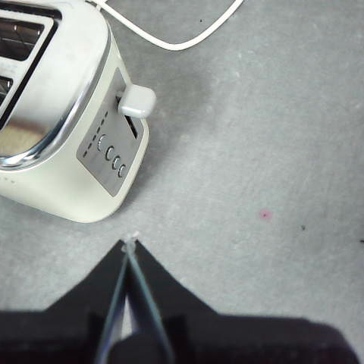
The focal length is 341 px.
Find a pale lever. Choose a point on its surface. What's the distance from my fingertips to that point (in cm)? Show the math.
Where the fingertips would meet: pixel (135, 262), depth ≈ 12.3 cm
Pale lever: pixel (136, 101), depth ≈ 28.4 cm
Ahead = object depth − fingertip depth = 28.4 − 12.3 = 16.1 cm
Right of the fingertips ≈ 0.2 cm
Down from the fingertips ≈ -9.6 cm
Distance = √(ahead² + right² + down²) = √(16.1² + 0.2² + (-9.6)²) = 18.7 cm
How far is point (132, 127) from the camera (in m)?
0.338
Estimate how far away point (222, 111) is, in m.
0.413
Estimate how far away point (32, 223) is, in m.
0.419
